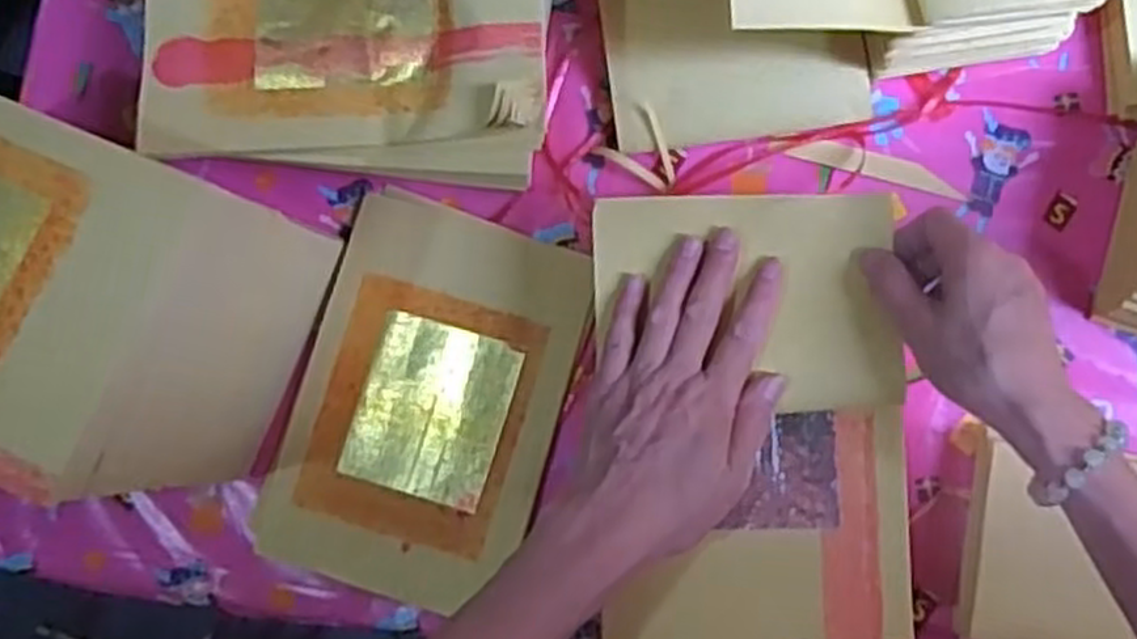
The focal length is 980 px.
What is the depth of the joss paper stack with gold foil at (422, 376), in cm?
61.2
